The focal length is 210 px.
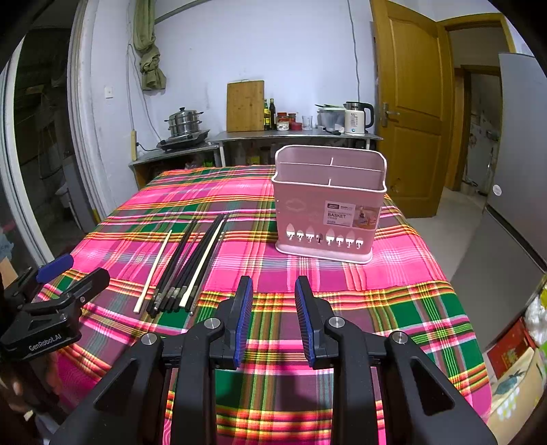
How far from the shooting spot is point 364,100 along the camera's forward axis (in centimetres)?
145.0

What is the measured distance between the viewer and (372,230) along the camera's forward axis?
0.828 feet

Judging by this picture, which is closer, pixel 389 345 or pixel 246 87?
pixel 389 345

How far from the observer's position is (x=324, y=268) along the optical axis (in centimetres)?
27.5

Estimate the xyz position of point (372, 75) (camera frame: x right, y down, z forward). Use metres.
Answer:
(0.876, -1.340, 1.313)

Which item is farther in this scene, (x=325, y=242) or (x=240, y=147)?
(x=240, y=147)

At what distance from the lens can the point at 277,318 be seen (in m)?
0.22

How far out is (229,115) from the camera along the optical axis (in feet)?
5.05

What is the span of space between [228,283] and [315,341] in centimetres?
20.9

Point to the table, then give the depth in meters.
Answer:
(393, 308), 0.206 meters

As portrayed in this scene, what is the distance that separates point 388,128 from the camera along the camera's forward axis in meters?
1.25

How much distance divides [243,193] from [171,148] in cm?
114.9

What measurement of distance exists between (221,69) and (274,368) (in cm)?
192.5

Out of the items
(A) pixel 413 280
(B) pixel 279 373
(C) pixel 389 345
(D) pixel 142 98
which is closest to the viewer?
(C) pixel 389 345

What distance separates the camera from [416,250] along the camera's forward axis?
272 millimetres

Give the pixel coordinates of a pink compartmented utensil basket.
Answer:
[330, 202]

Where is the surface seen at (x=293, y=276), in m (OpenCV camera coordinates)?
(0.027, 0.060, 0.266)

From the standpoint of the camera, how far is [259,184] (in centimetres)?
53.7

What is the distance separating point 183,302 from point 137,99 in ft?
5.79
